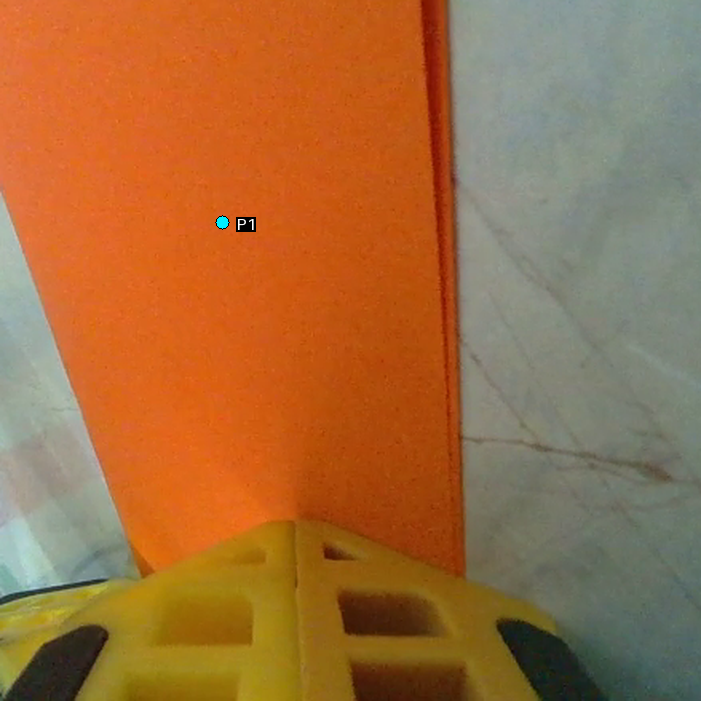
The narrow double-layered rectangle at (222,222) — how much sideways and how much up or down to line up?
Left 0.9 centimetres, up 5.3 centimetres
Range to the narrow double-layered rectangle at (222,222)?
6.5 centimetres
